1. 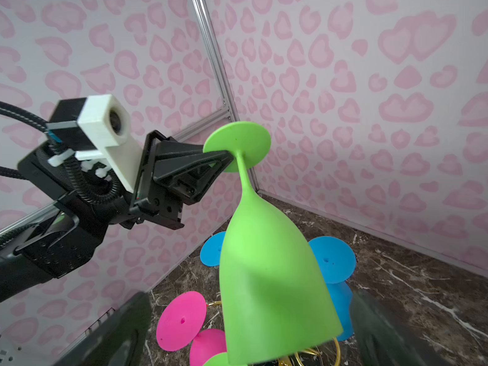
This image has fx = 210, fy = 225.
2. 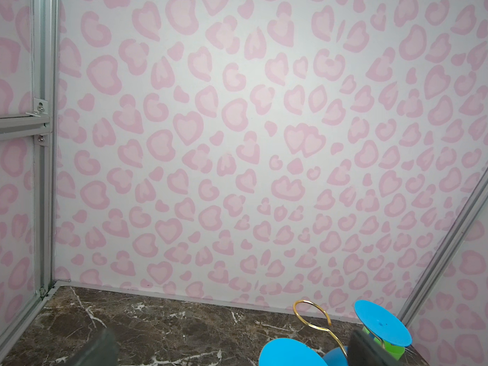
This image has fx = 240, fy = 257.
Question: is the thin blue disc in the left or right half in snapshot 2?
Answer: right

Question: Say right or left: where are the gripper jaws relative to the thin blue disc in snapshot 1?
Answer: left

